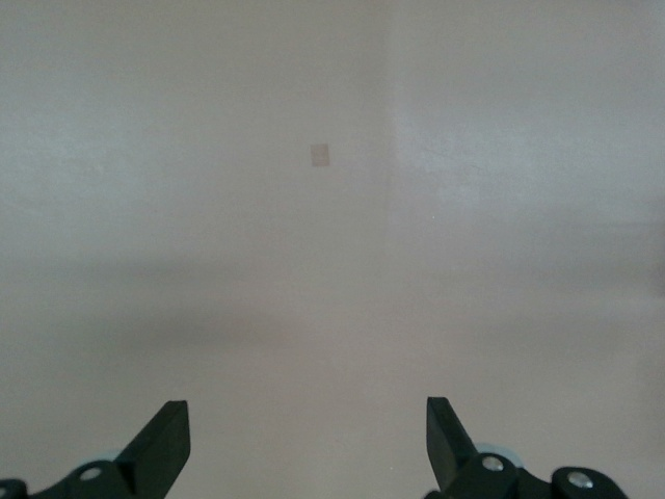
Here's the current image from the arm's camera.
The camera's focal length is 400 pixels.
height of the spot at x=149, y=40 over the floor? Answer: The spot at x=149, y=40 is 0 mm above the floor.
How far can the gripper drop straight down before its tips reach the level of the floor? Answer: The fingertips are 401 mm off the floor.
